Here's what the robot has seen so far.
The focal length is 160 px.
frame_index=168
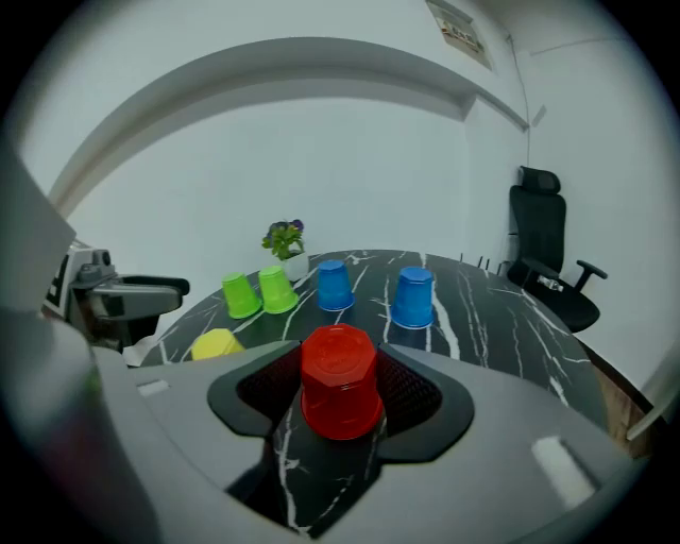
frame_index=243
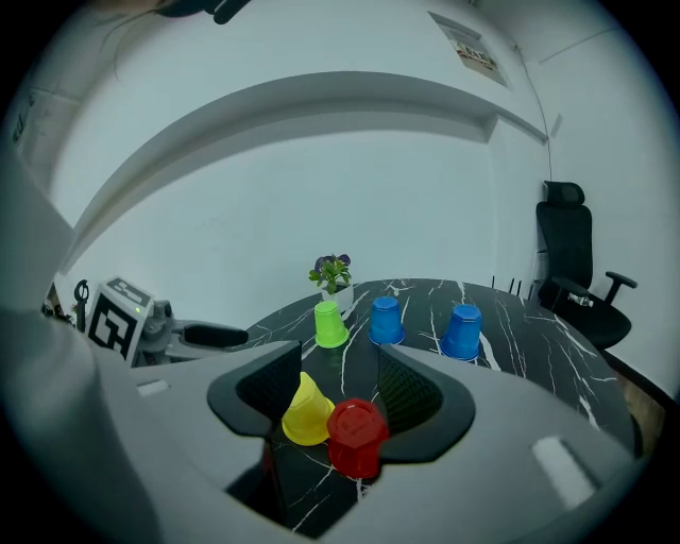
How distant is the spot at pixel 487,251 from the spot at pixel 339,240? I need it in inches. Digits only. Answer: 32.0
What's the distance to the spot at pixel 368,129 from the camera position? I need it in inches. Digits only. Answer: 20.5
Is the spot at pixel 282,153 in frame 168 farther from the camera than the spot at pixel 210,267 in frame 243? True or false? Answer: false
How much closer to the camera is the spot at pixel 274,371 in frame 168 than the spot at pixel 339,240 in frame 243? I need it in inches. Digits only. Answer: 21.3
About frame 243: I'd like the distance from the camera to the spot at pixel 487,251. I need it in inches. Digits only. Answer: 27.5
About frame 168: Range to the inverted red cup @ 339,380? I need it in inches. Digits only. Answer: 3.5
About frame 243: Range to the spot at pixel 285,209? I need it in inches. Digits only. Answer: 22.5
